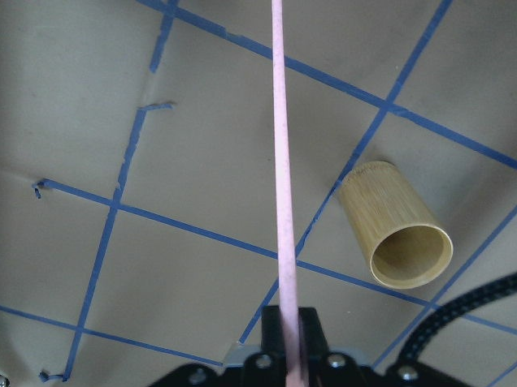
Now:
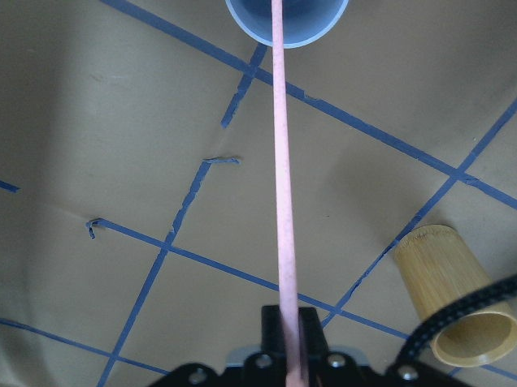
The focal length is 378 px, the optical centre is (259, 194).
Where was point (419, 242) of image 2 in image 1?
[360, 180]
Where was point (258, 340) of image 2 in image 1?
[220, 299]
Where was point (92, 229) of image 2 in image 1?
[38, 190]
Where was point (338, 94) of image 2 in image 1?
[258, 29]
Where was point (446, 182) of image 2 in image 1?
[377, 115]
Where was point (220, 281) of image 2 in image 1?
[173, 237]
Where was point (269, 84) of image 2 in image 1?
[191, 24]
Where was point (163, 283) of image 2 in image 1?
[117, 244]
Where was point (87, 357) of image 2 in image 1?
[53, 332]
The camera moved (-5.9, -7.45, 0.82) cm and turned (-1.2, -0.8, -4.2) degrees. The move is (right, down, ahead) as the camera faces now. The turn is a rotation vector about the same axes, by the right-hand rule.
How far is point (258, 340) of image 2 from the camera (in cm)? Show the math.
Same point in image 1: (220, 299)
Lens distortion: small
Without the rotation = (220, 299) rotated by (1.2, 0.8, 4.2) degrees = (218, 287)
Disparity in y = 287 - 340 = -53 px
Pixels from centre = 287 - 194 = 93 px
Depth = (focal length * move down - pixels from centre * move ahead) / disparity = (378 * (-7.45) - 93 * 0.82) / (-53) = (-2816.1 - 76.26) / (-53) = -2892.36 / (-53) = 54.6 cm
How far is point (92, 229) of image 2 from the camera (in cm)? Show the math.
Same point in image 1: (38, 190)
Lens distortion: small
Without the rotation = (38, 190) rotated by (1.2, 0.8, 4.2) degrees = (46, 166)
Disparity in y = 166 - 229 = -63 px
Pixels from centre = 166 - 194 = -28 px
Depth = (focal length * move down - pixels from centre * move ahead) / disparity = (378 * (-7.45) - (-28) * 0.82) / (-63) = (-2816.1 - (-22.96)) / (-63) = -2793.14 / (-63) = 44.3 cm
